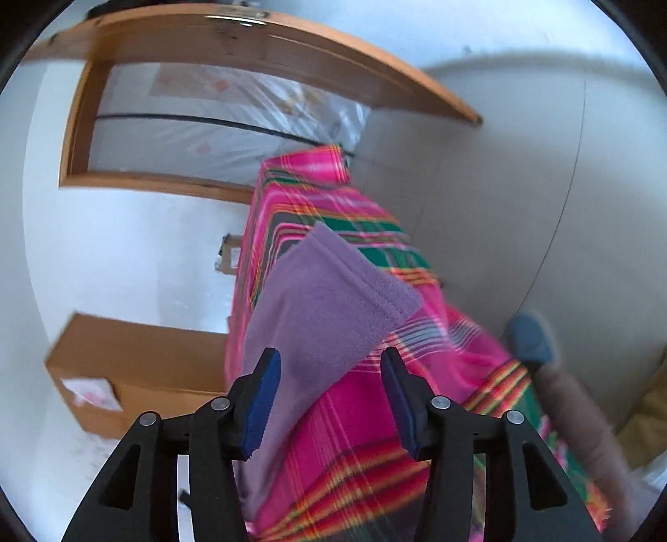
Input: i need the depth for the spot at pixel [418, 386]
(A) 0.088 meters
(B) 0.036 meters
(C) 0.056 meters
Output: A
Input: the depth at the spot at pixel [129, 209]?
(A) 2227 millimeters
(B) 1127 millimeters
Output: B
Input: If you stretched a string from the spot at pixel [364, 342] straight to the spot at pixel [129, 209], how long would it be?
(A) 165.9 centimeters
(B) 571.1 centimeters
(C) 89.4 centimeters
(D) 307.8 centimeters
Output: A
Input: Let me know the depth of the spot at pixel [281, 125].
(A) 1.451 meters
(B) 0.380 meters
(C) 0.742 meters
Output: A
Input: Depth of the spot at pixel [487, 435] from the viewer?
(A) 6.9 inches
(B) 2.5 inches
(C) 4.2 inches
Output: B
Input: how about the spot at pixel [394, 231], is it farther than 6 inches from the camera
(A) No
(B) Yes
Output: B
